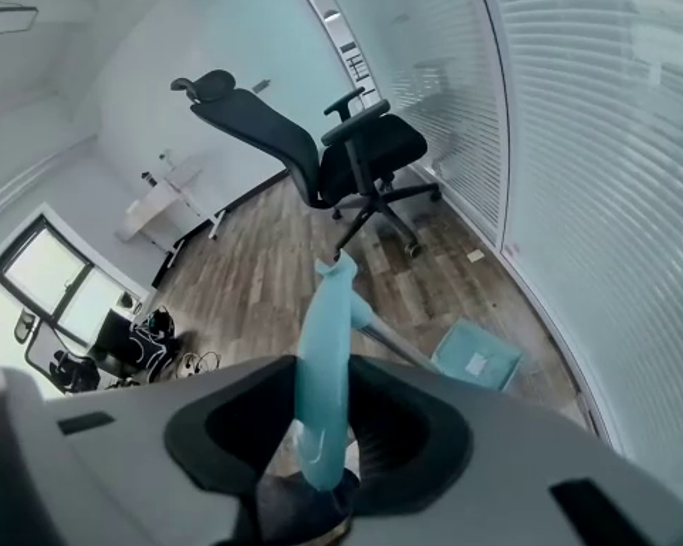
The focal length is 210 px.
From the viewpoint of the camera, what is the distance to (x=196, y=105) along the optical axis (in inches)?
20.43

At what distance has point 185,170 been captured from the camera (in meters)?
2.009

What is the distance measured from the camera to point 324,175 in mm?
921

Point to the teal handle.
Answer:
[323,325]

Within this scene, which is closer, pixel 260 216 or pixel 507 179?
pixel 507 179

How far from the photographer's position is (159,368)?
48.22 inches

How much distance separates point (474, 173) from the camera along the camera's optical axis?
70.0 cm

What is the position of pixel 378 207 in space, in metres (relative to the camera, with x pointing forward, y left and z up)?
(1.005, -0.182, 0.317)

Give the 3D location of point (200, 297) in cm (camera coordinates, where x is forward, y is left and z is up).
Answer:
(160.3, 118.6, -22.3)

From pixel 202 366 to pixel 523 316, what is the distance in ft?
5.258

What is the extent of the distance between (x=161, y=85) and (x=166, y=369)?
108.32 inches

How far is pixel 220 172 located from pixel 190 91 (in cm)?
192.9

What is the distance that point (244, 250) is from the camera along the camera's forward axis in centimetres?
173.5

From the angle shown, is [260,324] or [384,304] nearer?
[384,304]

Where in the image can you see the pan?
[476,359]

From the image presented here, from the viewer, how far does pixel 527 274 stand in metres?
0.625

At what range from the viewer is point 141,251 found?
2181 mm

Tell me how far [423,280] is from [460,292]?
0.526 ft

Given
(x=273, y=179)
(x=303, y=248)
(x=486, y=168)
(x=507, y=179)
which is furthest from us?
(x=273, y=179)
